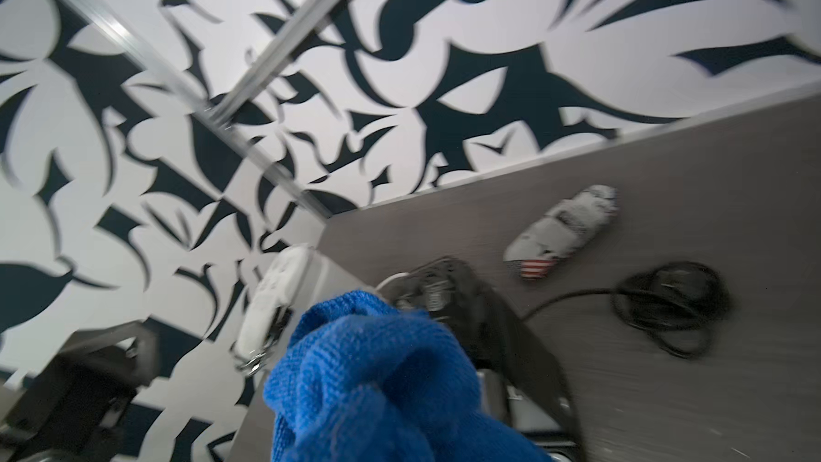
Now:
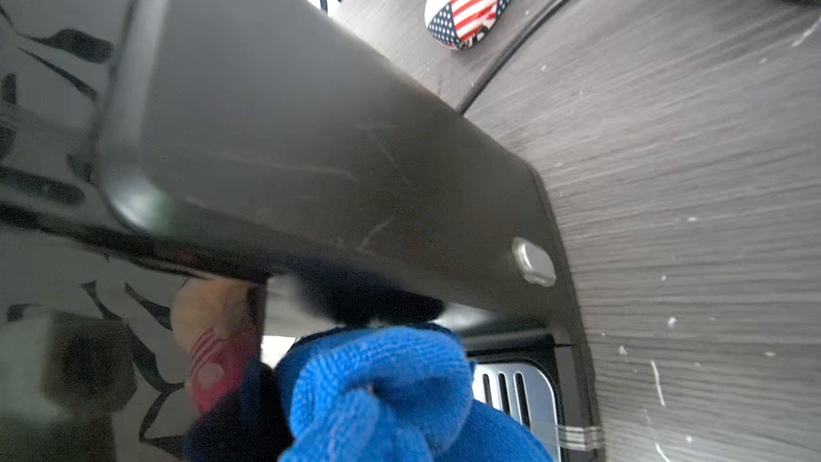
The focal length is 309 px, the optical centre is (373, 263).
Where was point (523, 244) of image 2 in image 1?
[564, 399]
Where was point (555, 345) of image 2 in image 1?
[571, 450]
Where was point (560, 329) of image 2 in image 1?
[575, 443]
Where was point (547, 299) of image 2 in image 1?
[571, 428]
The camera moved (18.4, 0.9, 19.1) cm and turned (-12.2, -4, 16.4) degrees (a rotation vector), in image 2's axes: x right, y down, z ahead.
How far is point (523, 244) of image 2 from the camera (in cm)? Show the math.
In image 1: (564, 399)
Lens distortion: small
Without the rotation = (564, 399) rotated by (12.2, 4, -16.4) degrees = (606, 271)
Parallax in x = 606 - 523 = 83 px
Pixels from centre = 606 - 373 = 233 px
Depth = (focal length * move right - pixels from centre * move ahead) / parallax = (309 * 18.4 - 233 * 19.1) / 83 = (5685.6 - 4450.3) / 83 = 1235.3 / 83 = 14.9 cm
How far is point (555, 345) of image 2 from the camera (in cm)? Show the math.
In image 1: (571, 450)
Lens distortion: small, but non-square pixels can throw off triangulation
Depth: about 15.1 cm
